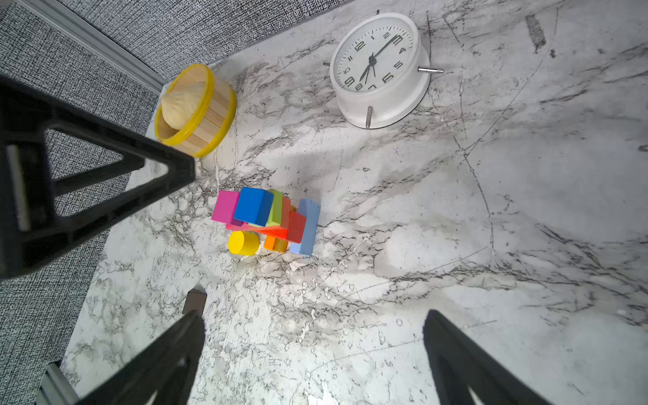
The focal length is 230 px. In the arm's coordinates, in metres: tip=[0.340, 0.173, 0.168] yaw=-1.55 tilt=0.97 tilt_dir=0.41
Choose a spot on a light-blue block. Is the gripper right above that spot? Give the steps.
Light-blue block: at (309, 207)
Going straight down, the gripper lands at: (390, 308)
Offset right in the picture ≈ -0.073 m
Offset up in the picture ≈ 0.102 m
Picture right, in the arm's axes = (cos(yaw), sin(yaw)) = (cos(-1.55), sin(-1.55)) = (0.021, -1.000)
Picture up, in the arm's axes = (-sin(yaw), cos(yaw)) = (1.000, 0.021)
Move = offset right · picture right + offset up · picture up = -0.073 · (0.021, -1.000) + 0.102 · (1.000, 0.021) = (0.100, 0.075) m
Target = tip + move = (0.340, 0.173) + (0.100, 0.075) = (0.440, 0.248) m
Length of the move = √(0.100² + 0.075²) = 0.125 m
Lined up (within 0.02 m)? 0.125 ≥ 0.02, so no
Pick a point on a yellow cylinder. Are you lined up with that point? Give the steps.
Yellow cylinder: at (244, 242)
Going straight down, the gripper lands at: (390, 308)
Offset right in the picture ≈ -0.171 m
Offset up in the picture ≈ 0.075 m
Picture right, in the arm's axes = (cos(yaw), sin(yaw)) = (cos(-1.55), sin(-1.55)) = (0.021, -1.000)
Picture up, in the arm's axes = (-sin(yaw), cos(yaw)) = (1.000, 0.021)
Move = offset right · picture right + offset up · picture up = -0.171 · (0.021, -1.000) + 0.075 · (1.000, 0.021) = (0.071, 0.173) m
Target = tip + move = (0.340, 0.173) + (0.071, 0.173) = (0.411, 0.346) m
Length of the move = √(0.071² + 0.173²) = 0.187 m
Lined up (within 0.02 m)? 0.187 ≥ 0.02, so no
